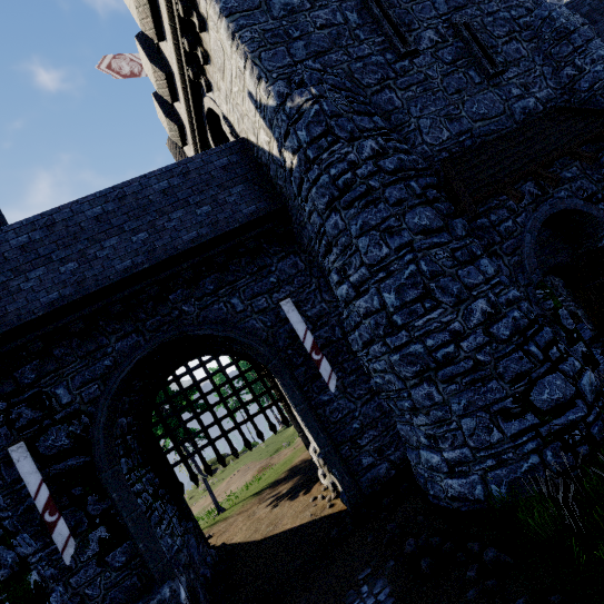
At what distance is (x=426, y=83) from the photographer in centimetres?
934

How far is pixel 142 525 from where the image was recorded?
339 inches

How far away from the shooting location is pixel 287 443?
1188 inches

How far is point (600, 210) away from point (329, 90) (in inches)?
303

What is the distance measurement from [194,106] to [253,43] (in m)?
5.34

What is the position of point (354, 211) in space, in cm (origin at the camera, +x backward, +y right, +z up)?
(-767, 114, 191)

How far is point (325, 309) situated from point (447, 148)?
212 inches

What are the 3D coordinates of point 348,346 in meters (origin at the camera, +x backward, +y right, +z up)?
(-10.69, 1.44, -1.37)

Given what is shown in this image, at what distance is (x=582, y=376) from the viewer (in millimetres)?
6956

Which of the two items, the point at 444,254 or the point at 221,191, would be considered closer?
the point at 444,254

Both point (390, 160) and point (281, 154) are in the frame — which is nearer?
point (390, 160)

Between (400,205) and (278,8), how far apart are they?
6.02 meters

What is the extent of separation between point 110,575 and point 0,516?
10.3 ft

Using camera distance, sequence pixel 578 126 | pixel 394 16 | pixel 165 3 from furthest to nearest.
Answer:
pixel 165 3 > pixel 394 16 > pixel 578 126

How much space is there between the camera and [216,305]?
34.0 ft

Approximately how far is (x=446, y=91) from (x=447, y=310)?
6.34 meters

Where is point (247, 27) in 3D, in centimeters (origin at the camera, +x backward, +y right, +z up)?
(-880, -126, 650)

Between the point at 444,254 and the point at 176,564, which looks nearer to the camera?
the point at 444,254

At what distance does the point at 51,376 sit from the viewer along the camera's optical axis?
30.3 ft

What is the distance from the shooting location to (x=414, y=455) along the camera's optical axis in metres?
8.48

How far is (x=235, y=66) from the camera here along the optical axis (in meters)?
9.39

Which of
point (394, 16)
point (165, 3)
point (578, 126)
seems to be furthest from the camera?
point (165, 3)

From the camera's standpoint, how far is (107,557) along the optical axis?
333 inches
